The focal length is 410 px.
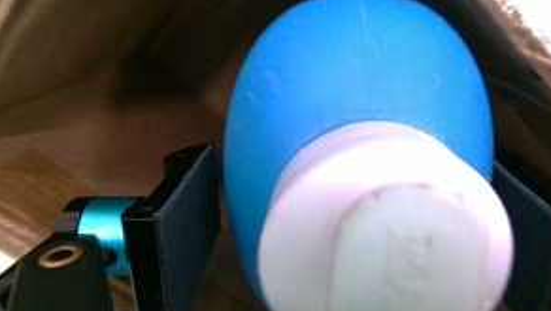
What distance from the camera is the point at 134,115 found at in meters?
0.155

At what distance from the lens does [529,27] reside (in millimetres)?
68

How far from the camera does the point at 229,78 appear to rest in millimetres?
232

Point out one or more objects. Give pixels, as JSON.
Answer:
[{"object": "blue bottle", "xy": [361, 117]}]

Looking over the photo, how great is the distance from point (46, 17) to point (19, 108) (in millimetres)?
33

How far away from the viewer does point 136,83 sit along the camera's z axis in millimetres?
182

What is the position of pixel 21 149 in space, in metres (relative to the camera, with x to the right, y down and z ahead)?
(-0.059, -0.001, 0.100)

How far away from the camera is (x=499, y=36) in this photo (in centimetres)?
7.4

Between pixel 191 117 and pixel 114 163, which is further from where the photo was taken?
pixel 191 117

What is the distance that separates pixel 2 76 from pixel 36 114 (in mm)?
26

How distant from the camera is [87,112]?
13.4 centimetres

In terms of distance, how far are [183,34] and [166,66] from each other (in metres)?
0.020

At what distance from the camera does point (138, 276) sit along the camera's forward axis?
7.2cm

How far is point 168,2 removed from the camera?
0.189 m

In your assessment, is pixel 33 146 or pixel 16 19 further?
pixel 33 146

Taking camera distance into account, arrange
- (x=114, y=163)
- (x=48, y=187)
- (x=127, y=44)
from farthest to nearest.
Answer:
1. (x=127, y=44)
2. (x=114, y=163)
3. (x=48, y=187)

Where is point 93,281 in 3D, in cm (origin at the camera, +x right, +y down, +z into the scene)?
(-2.7, 1.9, 6.2)

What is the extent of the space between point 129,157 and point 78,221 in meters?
0.052
